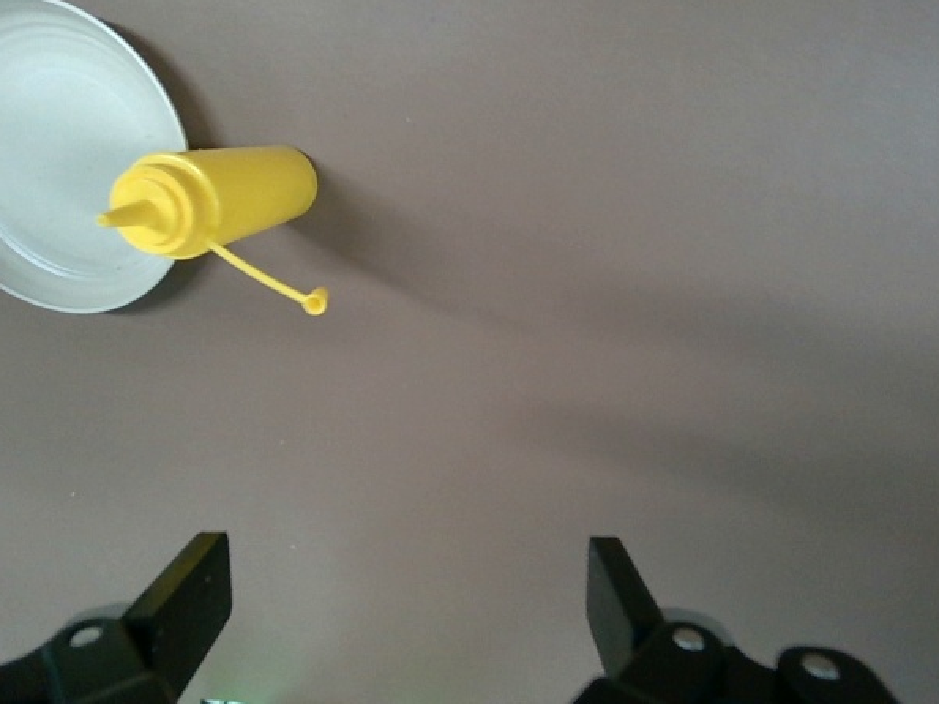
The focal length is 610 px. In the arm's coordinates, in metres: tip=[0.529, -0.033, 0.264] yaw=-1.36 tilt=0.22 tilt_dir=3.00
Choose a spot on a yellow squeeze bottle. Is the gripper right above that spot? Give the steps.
Yellow squeeze bottle: at (183, 205)
Going straight down, the gripper lands at: (463, 294)
Offset right in the image ≈ -0.110 m
Offset up in the image ≈ 0.078 m
Image right, in the arm's axes = (cos(yaw), sin(yaw)) = (cos(-1.36), sin(-1.36)) = (0.209, -0.978)
Image up, in the arm's axes = (-sin(yaw), cos(yaw)) = (0.978, 0.209)
Move = offset right * image right + offset up * image up = -0.110 * (0.209, -0.978) + 0.078 * (0.978, 0.209) = (0.053, 0.124) m
Target = tip + move = (0.529, -0.033) + (0.053, 0.124) = (0.582, 0.091) m
Length of the move = sqrt(0.053^2 + 0.124^2) = 0.135 m
Lined up (within 0.02 m)? 0.135 >= 0.02, so no
